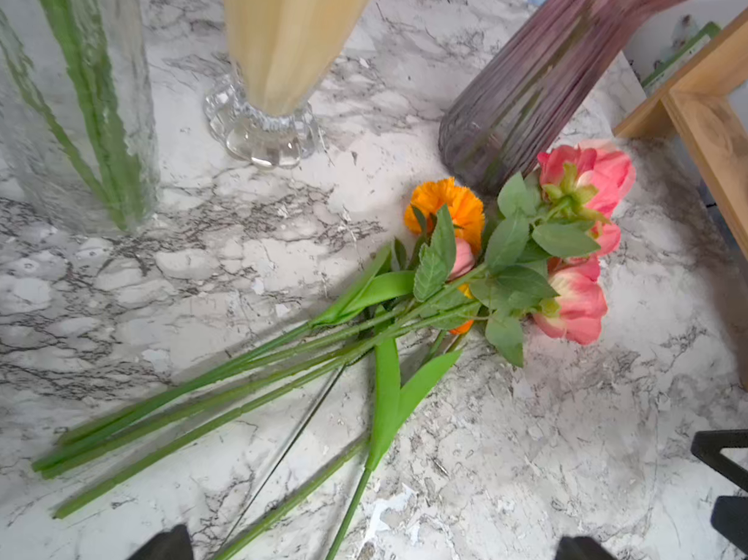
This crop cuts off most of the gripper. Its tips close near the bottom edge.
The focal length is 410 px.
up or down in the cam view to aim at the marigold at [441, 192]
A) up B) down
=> A
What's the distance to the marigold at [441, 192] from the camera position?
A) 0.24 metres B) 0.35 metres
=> B
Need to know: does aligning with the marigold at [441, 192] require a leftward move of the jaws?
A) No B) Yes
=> A
